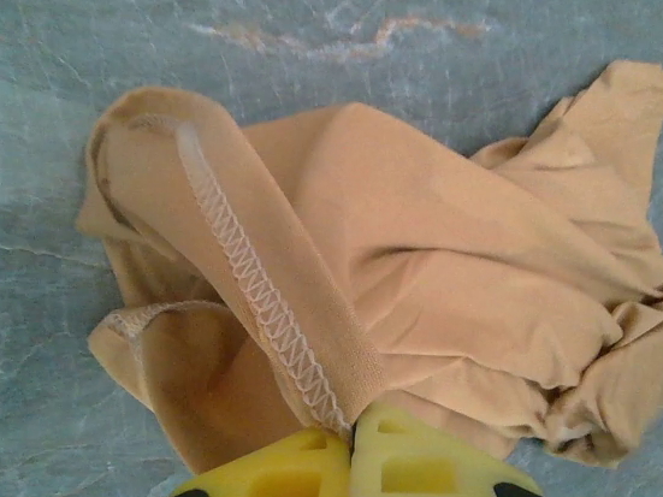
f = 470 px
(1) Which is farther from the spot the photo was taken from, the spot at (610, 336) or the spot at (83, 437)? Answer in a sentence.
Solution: That would be the spot at (610, 336).
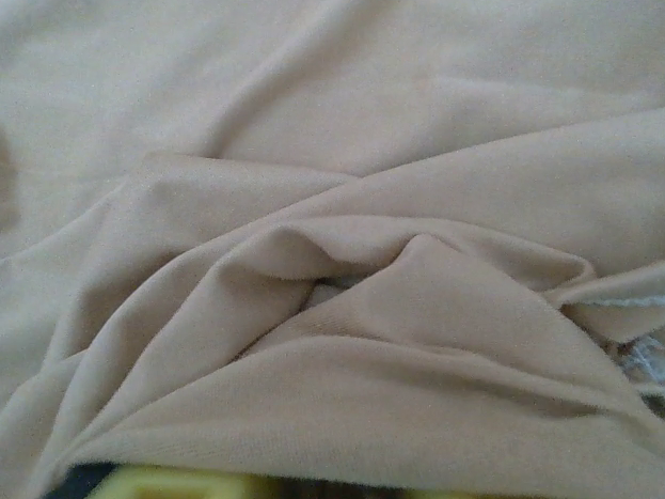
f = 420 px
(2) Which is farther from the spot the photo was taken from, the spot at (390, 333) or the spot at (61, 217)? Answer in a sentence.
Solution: That would be the spot at (61, 217).
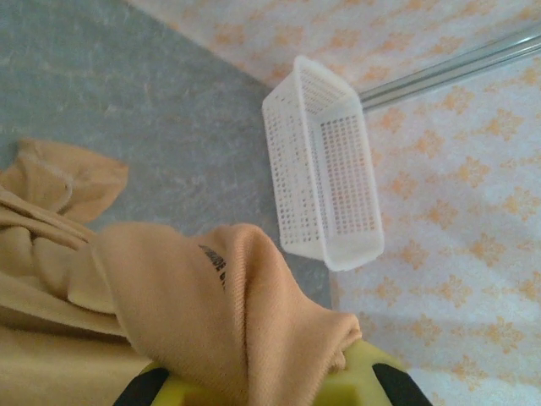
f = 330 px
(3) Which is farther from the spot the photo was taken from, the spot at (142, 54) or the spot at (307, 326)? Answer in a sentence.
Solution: That would be the spot at (142, 54).
